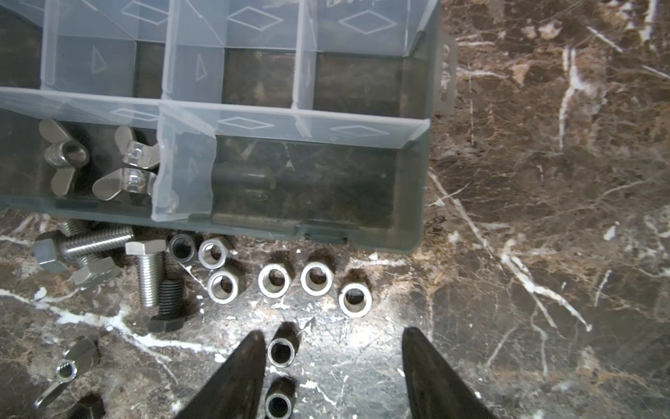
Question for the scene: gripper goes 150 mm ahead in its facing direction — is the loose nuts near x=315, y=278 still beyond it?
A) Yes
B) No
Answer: B) No
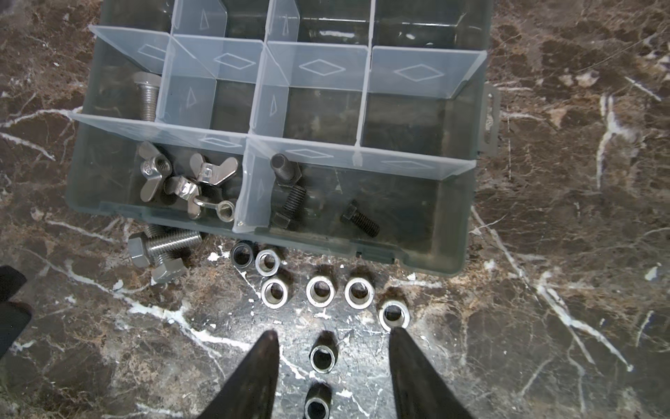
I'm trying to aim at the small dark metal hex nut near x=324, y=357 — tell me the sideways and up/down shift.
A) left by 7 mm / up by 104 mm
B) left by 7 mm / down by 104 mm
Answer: B) left by 7 mm / down by 104 mm
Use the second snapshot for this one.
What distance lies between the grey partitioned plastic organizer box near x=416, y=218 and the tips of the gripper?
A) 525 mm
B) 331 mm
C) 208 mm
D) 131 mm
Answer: D) 131 mm
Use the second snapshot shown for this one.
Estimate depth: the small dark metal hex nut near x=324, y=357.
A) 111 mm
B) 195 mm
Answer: B) 195 mm
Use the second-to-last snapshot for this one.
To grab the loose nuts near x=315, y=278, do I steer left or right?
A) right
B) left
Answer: B) left
